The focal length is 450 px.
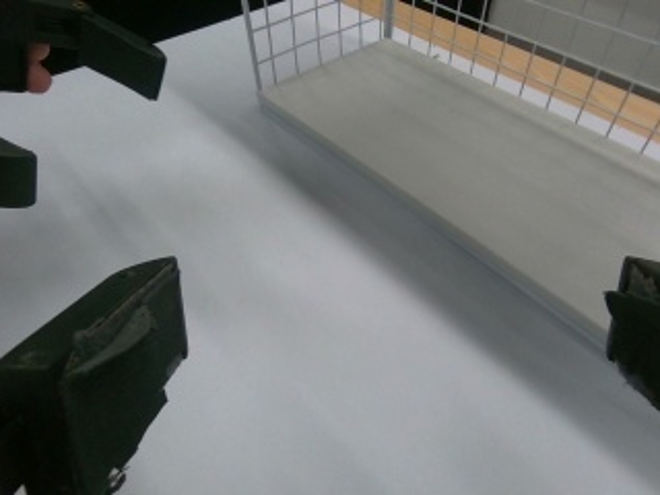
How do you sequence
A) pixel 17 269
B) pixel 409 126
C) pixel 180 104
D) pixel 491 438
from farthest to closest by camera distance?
pixel 180 104
pixel 409 126
pixel 17 269
pixel 491 438

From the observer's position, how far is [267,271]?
0.271 metres

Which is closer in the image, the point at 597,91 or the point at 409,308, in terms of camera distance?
the point at 409,308

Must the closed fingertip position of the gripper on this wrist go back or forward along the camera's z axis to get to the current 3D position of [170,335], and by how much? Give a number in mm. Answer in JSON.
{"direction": "back", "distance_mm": 30}

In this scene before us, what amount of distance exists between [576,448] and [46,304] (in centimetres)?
28.8

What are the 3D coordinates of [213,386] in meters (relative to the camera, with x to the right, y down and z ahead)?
(-0.057, 0.069, 0.225)

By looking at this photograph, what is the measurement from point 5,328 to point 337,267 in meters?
0.186

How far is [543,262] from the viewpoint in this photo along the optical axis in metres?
0.246

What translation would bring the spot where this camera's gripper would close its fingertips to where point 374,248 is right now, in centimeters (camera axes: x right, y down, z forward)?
(1.2, -0.6, 16.6)

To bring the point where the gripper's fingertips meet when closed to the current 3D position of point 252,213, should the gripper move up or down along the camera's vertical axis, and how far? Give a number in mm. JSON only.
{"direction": "up", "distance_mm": 29}

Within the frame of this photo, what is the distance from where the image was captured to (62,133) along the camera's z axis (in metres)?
0.375

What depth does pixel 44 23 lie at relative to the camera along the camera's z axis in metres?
0.201

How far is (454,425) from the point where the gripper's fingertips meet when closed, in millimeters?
128

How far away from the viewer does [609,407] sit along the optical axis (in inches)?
8.08

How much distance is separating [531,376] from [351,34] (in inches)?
15.31

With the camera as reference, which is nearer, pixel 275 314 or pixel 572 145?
pixel 275 314

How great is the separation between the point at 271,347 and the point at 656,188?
265mm

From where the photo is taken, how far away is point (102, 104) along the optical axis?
39.9cm

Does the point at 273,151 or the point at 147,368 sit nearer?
the point at 147,368

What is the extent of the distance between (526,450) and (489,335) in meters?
0.059

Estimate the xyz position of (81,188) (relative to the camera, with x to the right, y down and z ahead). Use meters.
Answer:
(-0.177, -0.042, 0.329)

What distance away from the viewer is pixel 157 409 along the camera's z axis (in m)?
0.078

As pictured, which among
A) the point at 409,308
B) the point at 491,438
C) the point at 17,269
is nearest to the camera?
the point at 491,438

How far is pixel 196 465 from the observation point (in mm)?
202

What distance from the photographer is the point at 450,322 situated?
0.240 meters

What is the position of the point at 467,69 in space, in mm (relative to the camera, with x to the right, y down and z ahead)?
(132, -171, 422)

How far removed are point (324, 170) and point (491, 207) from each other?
0.397ft
